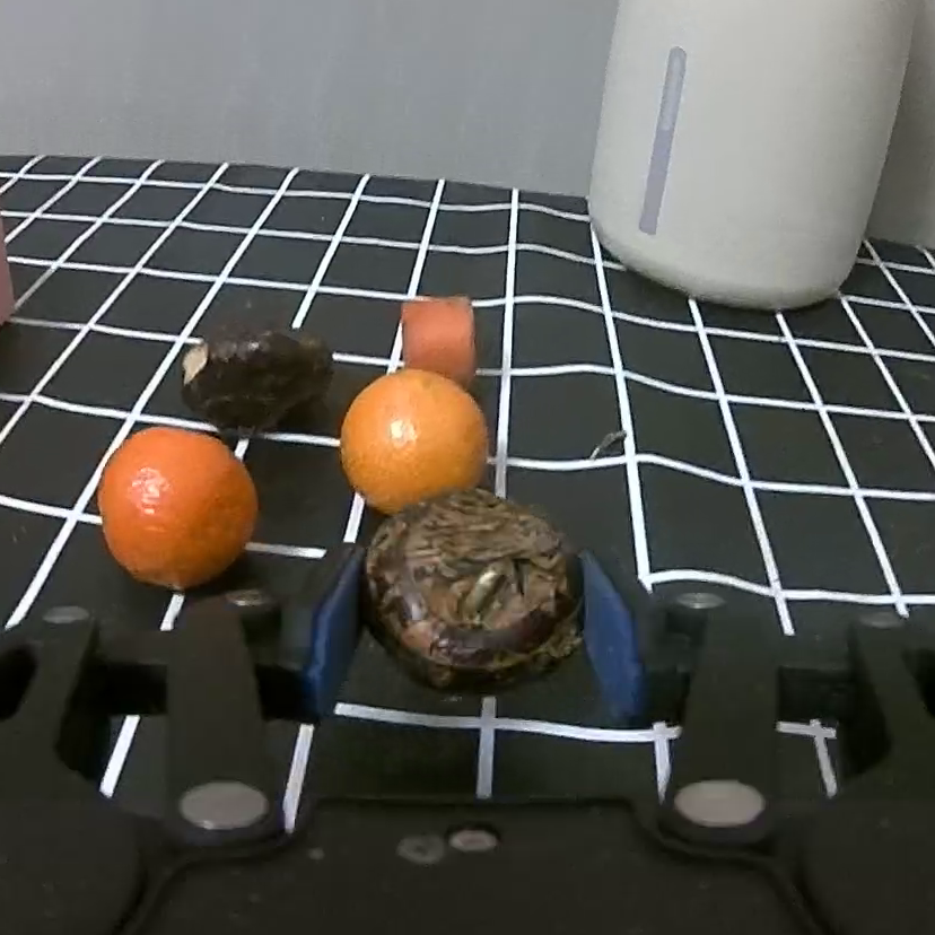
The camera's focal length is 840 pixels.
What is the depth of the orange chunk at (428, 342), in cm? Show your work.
Physical size ≈ 2.3 cm
Endpoints: (401, 342), (477, 342)
Size in pixels = 477 − 401 = 76 px
Distance = focal length × physical size / size in pixels = 840 × 2.3 / 76 = 25.4 cm
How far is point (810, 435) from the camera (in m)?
0.27
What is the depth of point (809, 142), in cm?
29.8
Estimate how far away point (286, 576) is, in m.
0.20
